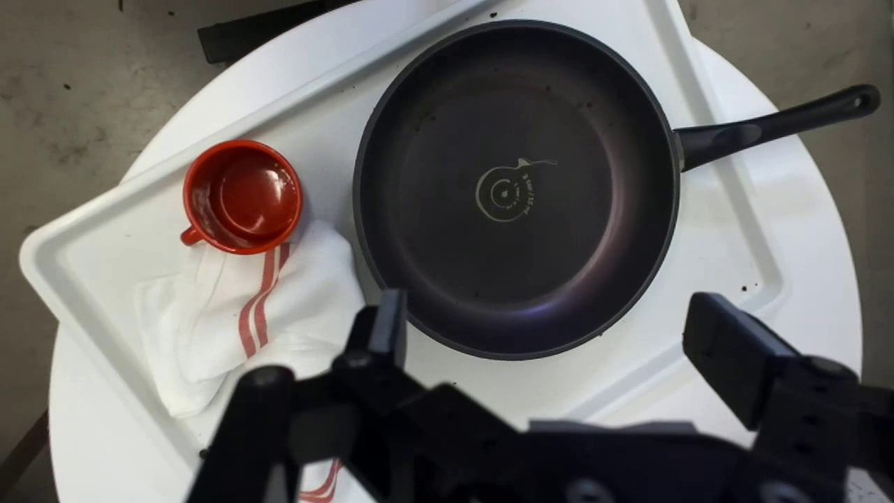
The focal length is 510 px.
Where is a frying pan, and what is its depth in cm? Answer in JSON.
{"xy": [522, 158], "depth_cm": 51.8}
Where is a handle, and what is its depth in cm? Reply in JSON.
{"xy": [709, 142], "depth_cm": 49.3}
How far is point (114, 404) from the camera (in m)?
0.502
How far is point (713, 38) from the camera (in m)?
1.353
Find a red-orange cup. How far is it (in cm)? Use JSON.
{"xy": [243, 184], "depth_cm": 47.0}
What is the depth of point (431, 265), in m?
0.517
